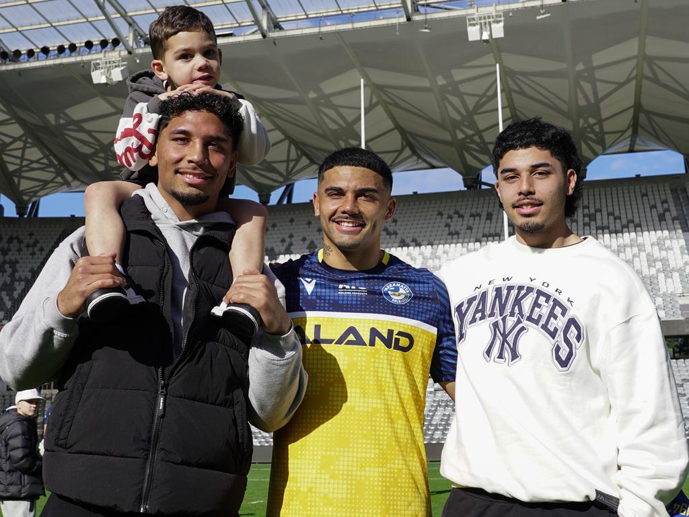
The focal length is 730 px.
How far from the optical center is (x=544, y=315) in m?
2.45

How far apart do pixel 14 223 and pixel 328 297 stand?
34074 mm

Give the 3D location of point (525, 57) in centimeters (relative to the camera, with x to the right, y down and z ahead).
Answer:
(507, -564, 2038)

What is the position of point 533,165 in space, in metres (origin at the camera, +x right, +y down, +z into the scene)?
(0.68, -0.33, 2.61)

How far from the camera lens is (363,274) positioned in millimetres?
2879

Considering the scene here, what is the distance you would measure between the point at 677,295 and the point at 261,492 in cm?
1601

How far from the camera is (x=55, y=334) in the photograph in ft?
6.73

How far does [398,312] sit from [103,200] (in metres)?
1.15

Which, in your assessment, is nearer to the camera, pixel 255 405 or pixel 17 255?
pixel 255 405

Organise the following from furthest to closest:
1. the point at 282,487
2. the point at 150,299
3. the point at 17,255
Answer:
the point at 17,255 > the point at 282,487 > the point at 150,299

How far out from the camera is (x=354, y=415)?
261cm

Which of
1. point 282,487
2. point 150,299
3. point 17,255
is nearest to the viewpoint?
point 150,299

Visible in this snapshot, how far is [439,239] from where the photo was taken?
27.6m

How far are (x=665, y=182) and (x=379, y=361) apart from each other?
28.2m

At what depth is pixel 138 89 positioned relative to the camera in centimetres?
292

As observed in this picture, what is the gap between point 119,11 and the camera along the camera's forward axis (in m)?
19.5

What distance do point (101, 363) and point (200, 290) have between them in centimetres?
36

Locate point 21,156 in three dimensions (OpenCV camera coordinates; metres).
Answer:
(-13.02, -4.11, 29.30)

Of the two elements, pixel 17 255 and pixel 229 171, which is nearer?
pixel 229 171

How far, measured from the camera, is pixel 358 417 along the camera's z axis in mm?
2611

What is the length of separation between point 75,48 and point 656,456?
72.4 ft

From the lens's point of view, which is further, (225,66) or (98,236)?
(225,66)

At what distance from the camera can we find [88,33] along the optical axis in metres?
21.1
